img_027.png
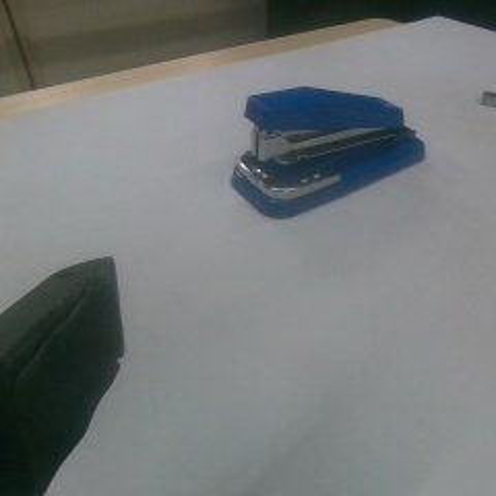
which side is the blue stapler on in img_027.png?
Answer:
Right
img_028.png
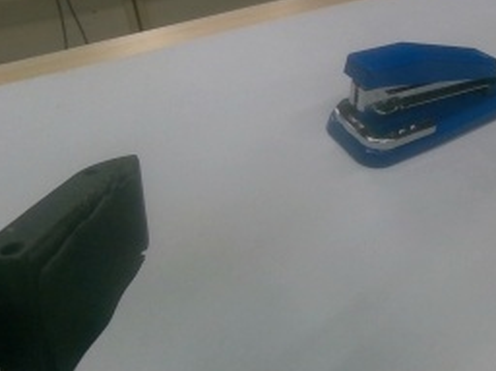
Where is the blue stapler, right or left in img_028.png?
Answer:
Right
